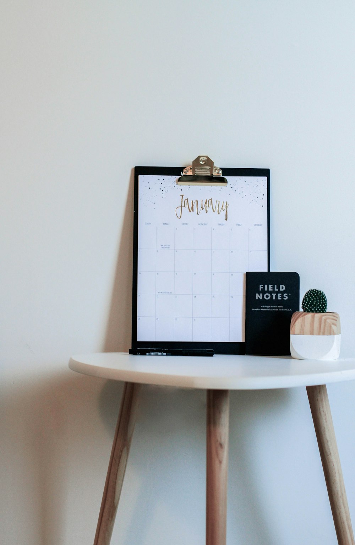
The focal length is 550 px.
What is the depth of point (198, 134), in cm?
99.3
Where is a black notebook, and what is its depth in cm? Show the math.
Position in the image: (270, 311)
Opposite edges: (264, 354), (276, 272)
Size in the image = √((276 − 264)² + (354 − 272)²) = 83 px
True size ≈ 14.0 cm
Depth = focal length × true size / size in the image = 550 × 14.0 / 83 = 92.8 cm
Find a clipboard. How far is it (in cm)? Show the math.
Position in the image: (196, 255)
Opposite edges: (178, 353), (212, 162)
Size in the image = √((212 − 178)² + (353 − 162)²) = 194 px
True size ≈ 33.8 cm
Depth = focal length × true size / size in the image = 550 × 33.8 / 194 = 95.8 cm
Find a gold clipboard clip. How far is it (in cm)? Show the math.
Position in the image: (202, 173)
Opposite edges: (178, 178), (221, 173)
Size in the image = √((221 − 178)² + (178 − 173)²) = 43 px
True size ≈ 7.7 cm
Depth = focal length × true size / size in the image = 550 × 7.7 / 43 = 98.5 cm
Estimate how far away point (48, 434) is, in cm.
97.9
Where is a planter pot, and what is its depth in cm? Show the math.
Position in the image: (315, 336)
Opposite edges: (289, 336), (339, 335)
Size in the image = √((339 − 289)² + (336 − 335)²) = 50 px
True size ≈ 7.7 cm
Depth = focal length × true size / size in the image = 550 × 7.7 / 50 = 84.7 cm
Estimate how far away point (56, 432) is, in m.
0.978
